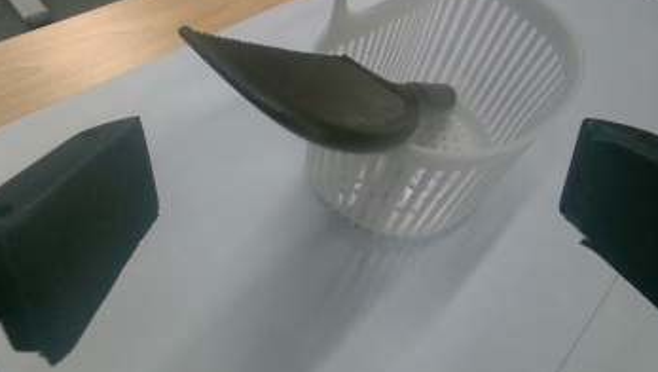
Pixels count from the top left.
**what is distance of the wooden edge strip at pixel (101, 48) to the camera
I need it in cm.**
It's about 30.7 centimetres away.

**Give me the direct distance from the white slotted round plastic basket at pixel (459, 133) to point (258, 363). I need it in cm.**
My estimate is 18.6 centimetres.

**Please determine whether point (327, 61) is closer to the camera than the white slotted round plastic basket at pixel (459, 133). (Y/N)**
Y

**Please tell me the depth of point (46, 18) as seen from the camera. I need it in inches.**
47.4 inches, roughly.

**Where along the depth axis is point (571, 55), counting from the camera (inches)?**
I'd estimate 7.5 inches.

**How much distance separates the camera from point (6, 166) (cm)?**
It's roughly 22.6 centimetres from the lens.

